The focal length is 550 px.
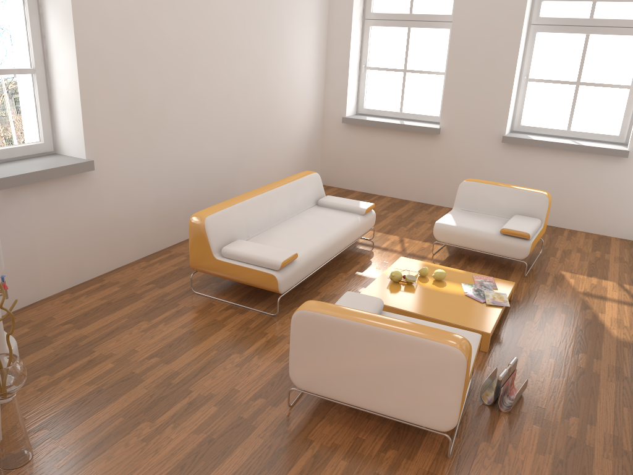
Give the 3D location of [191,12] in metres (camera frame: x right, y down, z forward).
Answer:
(-1.13, -2.03, 4.96)

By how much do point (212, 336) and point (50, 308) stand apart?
1286mm

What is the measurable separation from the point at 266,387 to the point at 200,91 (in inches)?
125

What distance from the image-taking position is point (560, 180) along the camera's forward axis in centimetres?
640

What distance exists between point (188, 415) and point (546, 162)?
203 inches

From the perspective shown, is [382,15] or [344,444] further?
[382,15]

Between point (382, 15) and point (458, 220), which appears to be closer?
point (458, 220)

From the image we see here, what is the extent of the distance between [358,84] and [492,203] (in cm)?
295

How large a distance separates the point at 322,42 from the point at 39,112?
4.05 m

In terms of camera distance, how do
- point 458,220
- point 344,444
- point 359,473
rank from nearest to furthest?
1. point 359,473
2. point 344,444
3. point 458,220

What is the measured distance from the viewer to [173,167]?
516 cm

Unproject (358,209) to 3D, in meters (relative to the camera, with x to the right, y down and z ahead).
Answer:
(0.41, -0.28, 5.43)

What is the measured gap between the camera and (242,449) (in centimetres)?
276

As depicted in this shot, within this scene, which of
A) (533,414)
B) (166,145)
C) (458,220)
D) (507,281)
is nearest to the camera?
(533,414)

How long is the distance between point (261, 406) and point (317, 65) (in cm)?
521

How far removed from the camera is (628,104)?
20.2ft

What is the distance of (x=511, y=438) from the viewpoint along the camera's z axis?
2.93 metres

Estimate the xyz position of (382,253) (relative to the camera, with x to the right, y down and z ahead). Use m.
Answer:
(0.66, 0.16, 5.43)

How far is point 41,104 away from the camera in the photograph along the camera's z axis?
13.8ft

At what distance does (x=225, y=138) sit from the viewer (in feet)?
18.9

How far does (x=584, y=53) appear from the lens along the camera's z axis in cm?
622

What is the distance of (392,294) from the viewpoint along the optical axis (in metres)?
4.20

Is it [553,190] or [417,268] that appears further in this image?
[553,190]
